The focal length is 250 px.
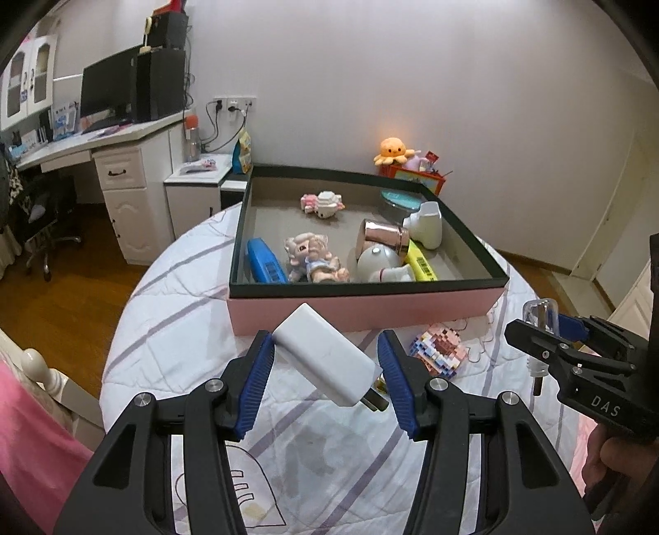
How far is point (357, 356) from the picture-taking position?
0.105m

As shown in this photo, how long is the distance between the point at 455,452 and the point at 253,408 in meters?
0.068

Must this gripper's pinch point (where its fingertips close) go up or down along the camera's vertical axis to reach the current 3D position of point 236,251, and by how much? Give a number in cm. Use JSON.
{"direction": "up", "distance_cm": 5.0}

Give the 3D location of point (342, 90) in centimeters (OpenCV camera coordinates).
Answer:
(9.9, -92.9, 106.4)

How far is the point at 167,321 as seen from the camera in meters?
0.188

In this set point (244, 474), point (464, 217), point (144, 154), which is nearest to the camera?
point (244, 474)

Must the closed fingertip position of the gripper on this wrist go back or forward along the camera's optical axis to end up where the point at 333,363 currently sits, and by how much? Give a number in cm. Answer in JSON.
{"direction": "back", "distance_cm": 3.0}

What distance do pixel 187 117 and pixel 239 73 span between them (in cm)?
35.8

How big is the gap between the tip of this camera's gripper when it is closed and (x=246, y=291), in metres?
0.067

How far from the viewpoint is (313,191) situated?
361 mm

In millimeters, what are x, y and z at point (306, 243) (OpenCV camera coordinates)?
(-16, -26, 236)

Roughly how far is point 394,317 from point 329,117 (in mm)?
1276

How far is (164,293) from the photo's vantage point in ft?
0.685

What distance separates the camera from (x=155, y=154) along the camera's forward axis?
2.784 ft

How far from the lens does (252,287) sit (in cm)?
16.6

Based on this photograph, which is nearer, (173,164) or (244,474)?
(244,474)

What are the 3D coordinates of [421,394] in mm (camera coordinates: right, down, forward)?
(32, 40, 70)

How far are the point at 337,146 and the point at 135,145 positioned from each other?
1014 millimetres

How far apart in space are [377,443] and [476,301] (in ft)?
0.573

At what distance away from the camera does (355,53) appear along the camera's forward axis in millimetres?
920

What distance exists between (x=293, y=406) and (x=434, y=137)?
1520 mm

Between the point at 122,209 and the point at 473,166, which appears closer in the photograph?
the point at 122,209

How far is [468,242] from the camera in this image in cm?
28.9

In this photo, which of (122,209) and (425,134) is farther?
(425,134)

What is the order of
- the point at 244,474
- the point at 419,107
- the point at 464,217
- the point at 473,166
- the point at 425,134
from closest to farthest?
the point at 244,474 → the point at 419,107 → the point at 425,134 → the point at 473,166 → the point at 464,217

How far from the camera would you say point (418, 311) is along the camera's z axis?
0.217m

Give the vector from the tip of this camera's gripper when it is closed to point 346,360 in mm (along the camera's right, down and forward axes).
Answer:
(10, 3, -28)
